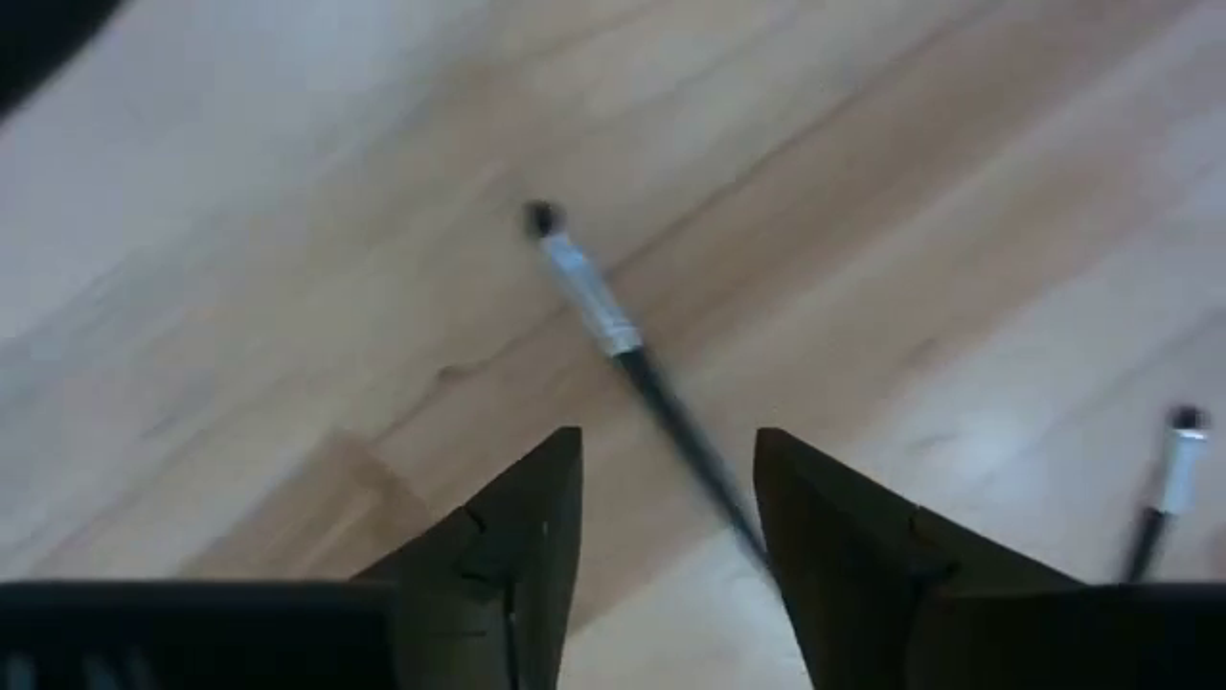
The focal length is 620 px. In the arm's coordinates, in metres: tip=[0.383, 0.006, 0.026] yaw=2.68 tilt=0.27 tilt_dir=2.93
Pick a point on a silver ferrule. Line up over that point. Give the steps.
Silver ferrule: pixel (589, 296)
Where the gripper would land: (621, 392)
Offset right in the image ≈ -0.008 m
Offset up in the image ≈ 0.023 m
Image right, in the arm's axes = (cos(yaw), sin(yaw)) = (cos(2.68), sin(2.68)) = (-0.895, 0.445)
Image up, in the arm's axes = (-sin(yaw), cos(yaw)) = (-0.445, -0.895)
Move = offset right * image right + offset up * image up = -0.008 * (-0.895, 0.445) + 0.023 * (-0.445, -0.895) = (-0.003, -0.024) m
Target = tip + move = (0.383, 0.006) + (-0.003, -0.024) = (0.380, -0.018) m
Length of the move = sqrt((-0.003)^2 + (-0.024)^2) = 0.024 m
Lined up to begin with (within 0.02 m)? 0.024 >= 0.02, so no
